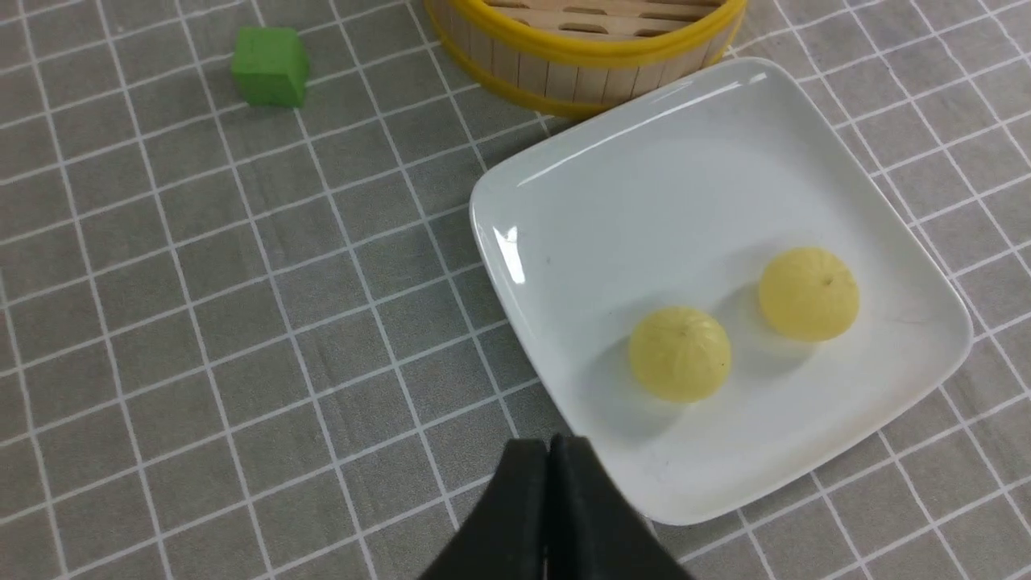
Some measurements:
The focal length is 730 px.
Query: Width of the plate greater than 58 cm?
Options: Yes | No
Result: No
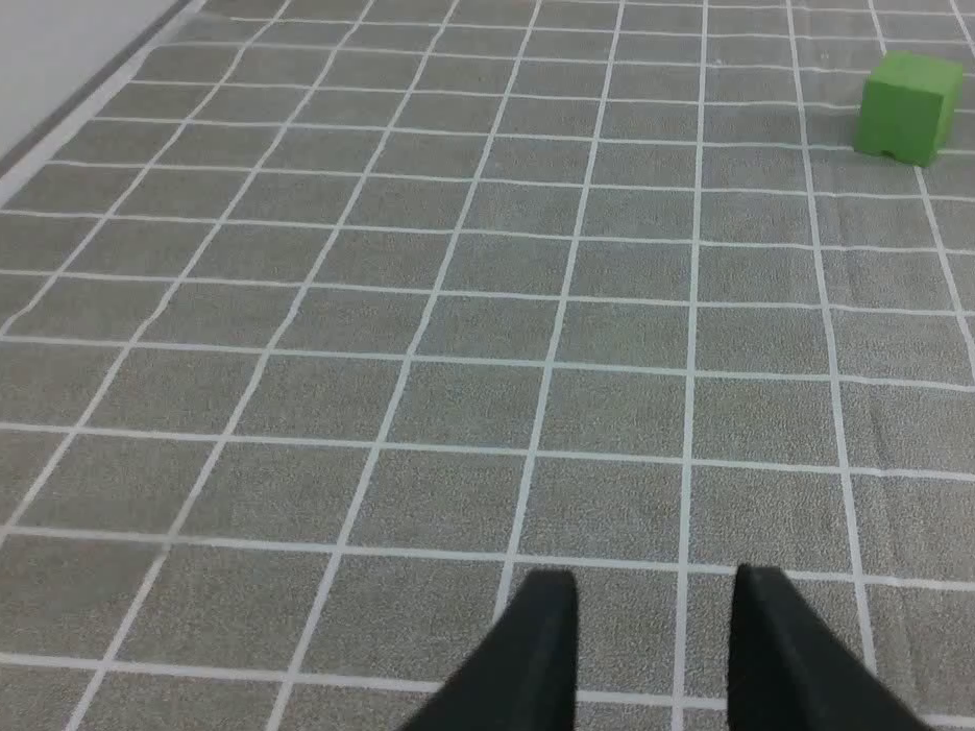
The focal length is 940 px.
Query: Width of the green cube greater than 6 cm?
Options: No | Yes
Result: No
